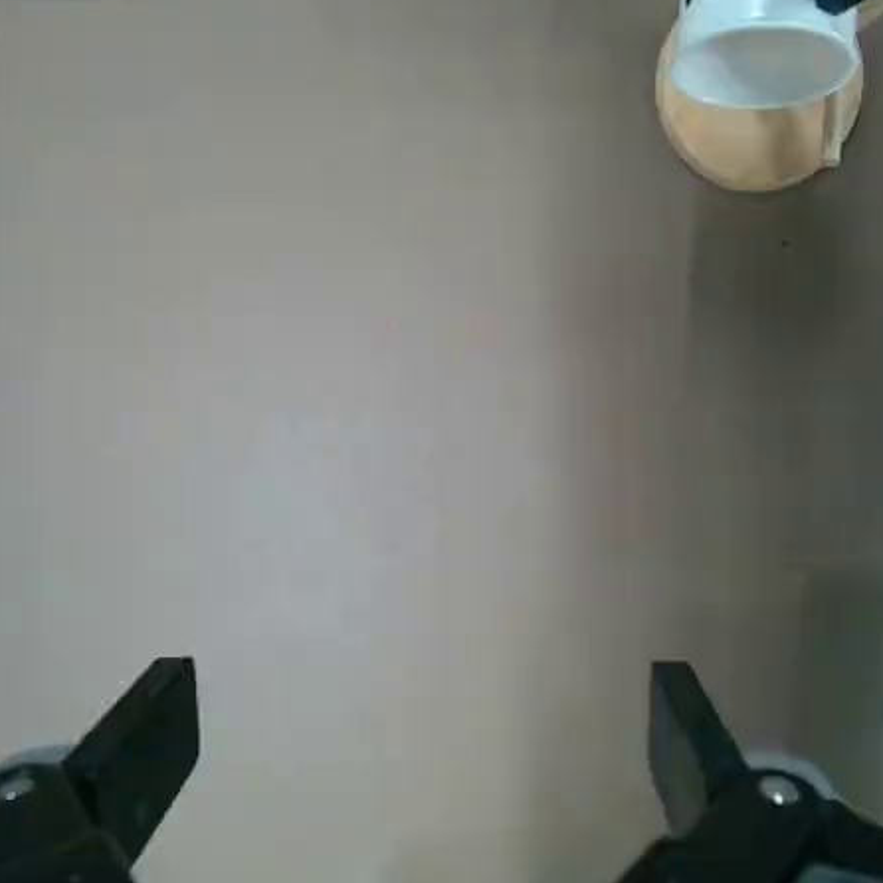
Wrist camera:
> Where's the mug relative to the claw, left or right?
right
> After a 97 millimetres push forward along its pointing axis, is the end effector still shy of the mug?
yes
